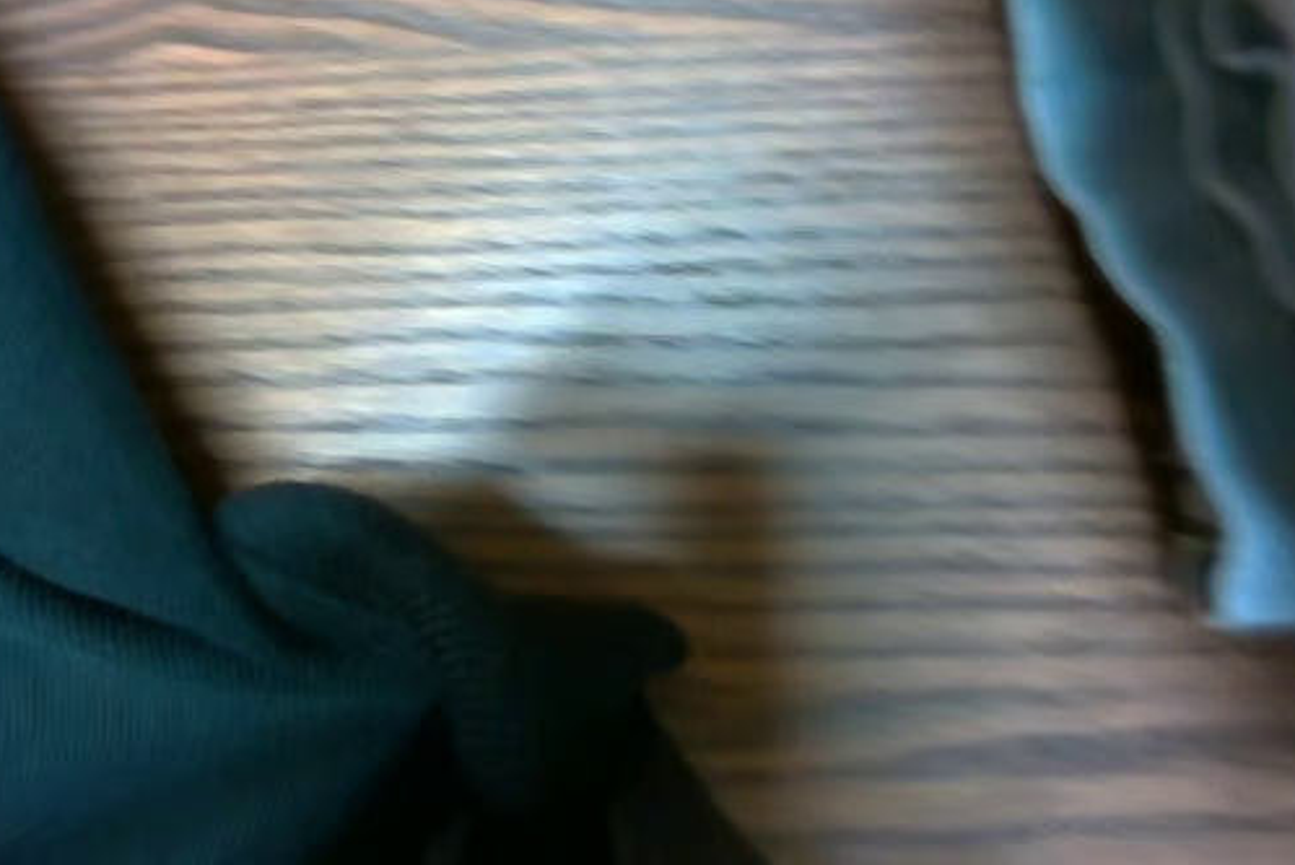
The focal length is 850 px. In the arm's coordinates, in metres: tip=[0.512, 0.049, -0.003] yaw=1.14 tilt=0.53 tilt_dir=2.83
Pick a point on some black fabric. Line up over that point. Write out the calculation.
Black fabric: pixel (468, 645)
Spot straight below the gripper: (535, 703)
Gap right in the picture ≈ -0.006 m
Gap up in the picture ≈ 0.007 m
Picture right, in the arm's axes = (cos(yaw), sin(yaw)) = (cos(1.14), sin(1.14)) = (0.418, 0.909)
Picture up, in the arm's axes = (-sin(yaw), cos(yaw)) = (-0.909, 0.418)
Move = gap right * picture right + gap up * picture up = -0.006 * (0.418, 0.909) + 0.007 * (-0.909, 0.418) = (-0.009, -0.003) m
New position = tip + move = (0.512, 0.049) + (-0.009, -0.003) = (0.503, 0.046) m
Length of the move = sqrt((-0.009)^2 + (-0.003)^2) = 0.009 m
Already lined up (within 0.02 m)? 0.009 < 0.02, so yes
